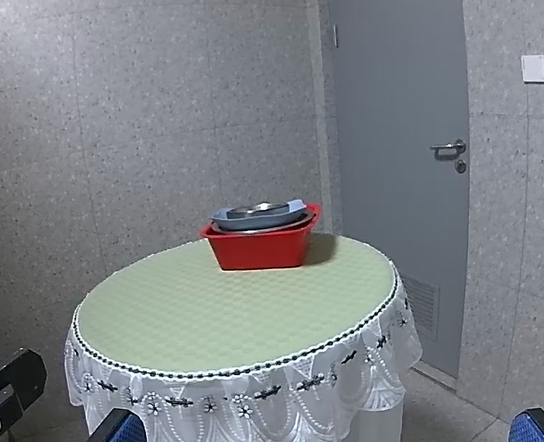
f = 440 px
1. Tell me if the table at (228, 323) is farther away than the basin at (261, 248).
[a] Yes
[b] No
b
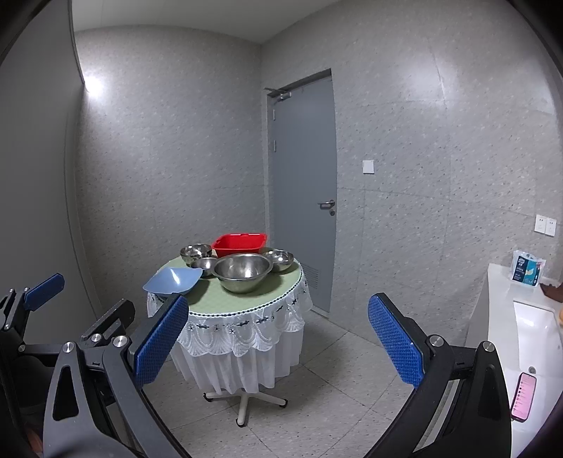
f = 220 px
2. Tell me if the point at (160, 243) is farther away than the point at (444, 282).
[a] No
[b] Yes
b
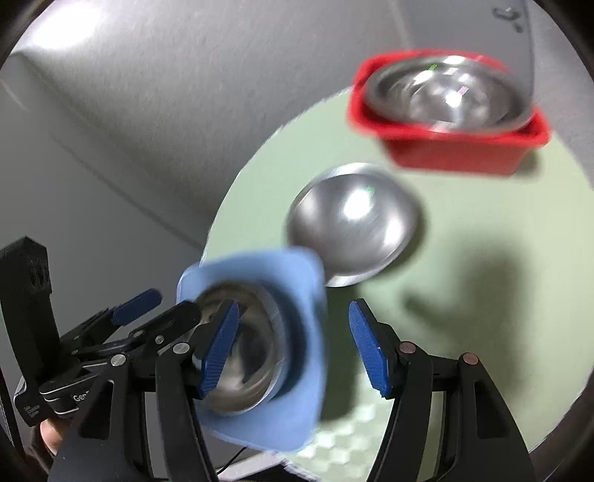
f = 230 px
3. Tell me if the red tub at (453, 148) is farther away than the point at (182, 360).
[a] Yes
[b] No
a
